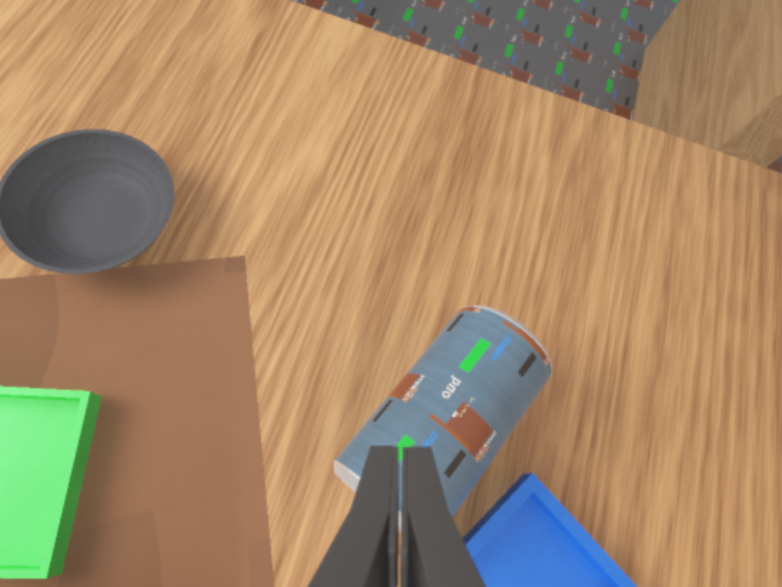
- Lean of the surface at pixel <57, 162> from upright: 40°
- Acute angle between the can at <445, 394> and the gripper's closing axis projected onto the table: 52°
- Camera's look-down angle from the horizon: 67°
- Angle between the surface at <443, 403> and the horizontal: 15°
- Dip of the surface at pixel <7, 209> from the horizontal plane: 60°
